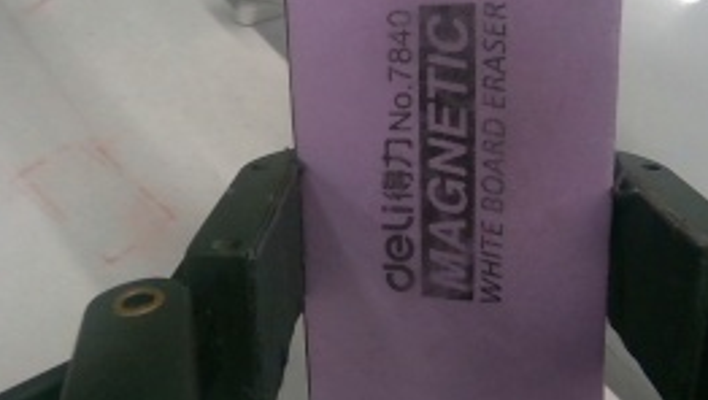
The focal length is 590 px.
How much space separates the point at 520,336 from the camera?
85mm

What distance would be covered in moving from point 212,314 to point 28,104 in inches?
6.63

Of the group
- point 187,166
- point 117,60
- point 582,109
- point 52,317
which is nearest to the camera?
point 582,109

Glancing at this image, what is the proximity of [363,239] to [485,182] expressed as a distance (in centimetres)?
1.9

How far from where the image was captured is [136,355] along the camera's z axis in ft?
0.196

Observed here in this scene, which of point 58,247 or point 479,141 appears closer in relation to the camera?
point 479,141

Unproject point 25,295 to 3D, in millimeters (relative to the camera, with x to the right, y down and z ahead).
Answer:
(-87, 25, 165)

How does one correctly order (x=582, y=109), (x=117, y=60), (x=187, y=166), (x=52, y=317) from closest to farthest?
(x=582, y=109) < (x=52, y=317) < (x=187, y=166) < (x=117, y=60)

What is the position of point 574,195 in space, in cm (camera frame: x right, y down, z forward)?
(3.1, -0.1, 7.9)

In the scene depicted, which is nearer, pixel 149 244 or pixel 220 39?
pixel 149 244

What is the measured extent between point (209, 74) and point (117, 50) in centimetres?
3.5

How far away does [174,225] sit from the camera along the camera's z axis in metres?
0.186

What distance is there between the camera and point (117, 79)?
215 millimetres

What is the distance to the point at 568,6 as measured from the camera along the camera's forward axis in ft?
0.241

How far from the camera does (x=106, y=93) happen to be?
0.692 feet

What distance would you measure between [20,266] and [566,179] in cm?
15.2

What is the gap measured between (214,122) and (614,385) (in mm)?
159

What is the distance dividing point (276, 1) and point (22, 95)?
3.93 inches

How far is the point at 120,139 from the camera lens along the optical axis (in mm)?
200

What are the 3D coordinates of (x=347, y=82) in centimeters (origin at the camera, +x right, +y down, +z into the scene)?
(-0.1, -1.7, 8.2)

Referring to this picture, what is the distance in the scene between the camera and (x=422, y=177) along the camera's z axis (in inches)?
3.25

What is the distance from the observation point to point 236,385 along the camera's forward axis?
0.070 m

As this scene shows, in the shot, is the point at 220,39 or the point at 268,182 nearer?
the point at 268,182
